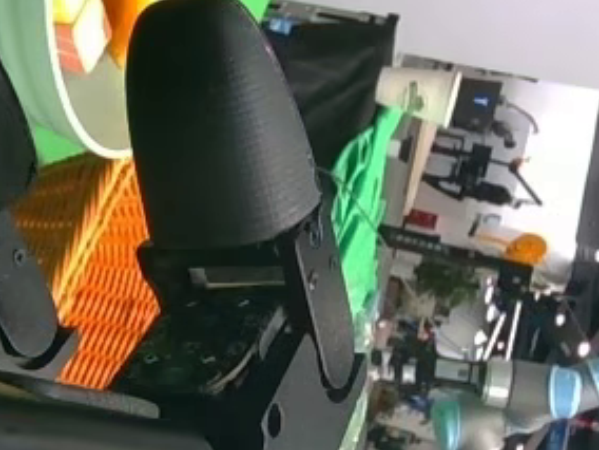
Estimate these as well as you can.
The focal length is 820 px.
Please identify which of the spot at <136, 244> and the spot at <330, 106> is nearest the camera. The spot at <136, 244> is closest.
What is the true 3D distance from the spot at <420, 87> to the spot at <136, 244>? Roughly 721 mm in a straight line.
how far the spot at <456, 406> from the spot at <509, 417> Roughly 128 mm.
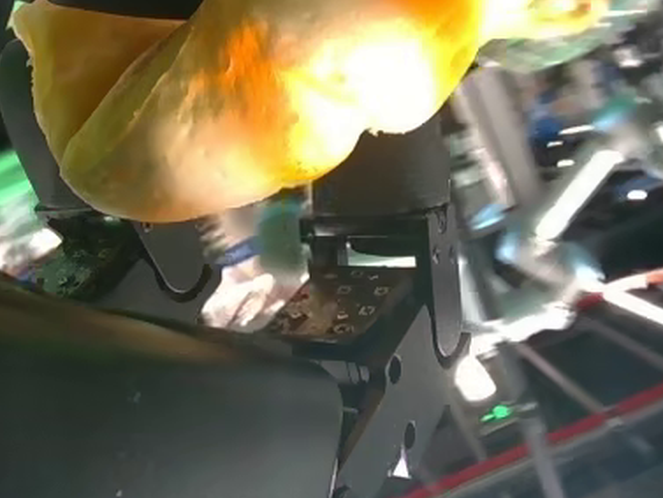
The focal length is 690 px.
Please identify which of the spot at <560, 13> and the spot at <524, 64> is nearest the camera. The spot at <560, 13> is closest.
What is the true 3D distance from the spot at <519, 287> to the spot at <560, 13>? Roughly 861 mm in a straight line.
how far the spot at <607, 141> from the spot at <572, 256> Roughly 339 mm.
